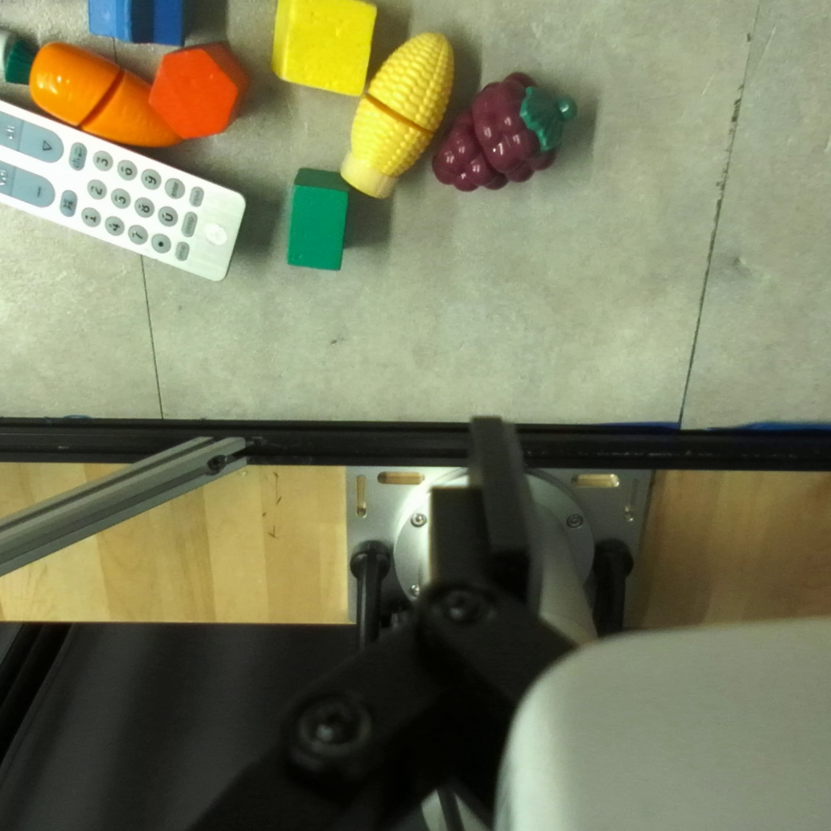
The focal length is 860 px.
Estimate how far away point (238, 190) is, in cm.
44.6
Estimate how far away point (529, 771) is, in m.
0.07
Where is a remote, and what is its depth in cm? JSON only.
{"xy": [22, 159], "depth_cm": 41.7}
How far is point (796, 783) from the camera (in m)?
0.07
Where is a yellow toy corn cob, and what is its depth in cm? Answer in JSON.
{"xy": [398, 117], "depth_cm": 39.2}
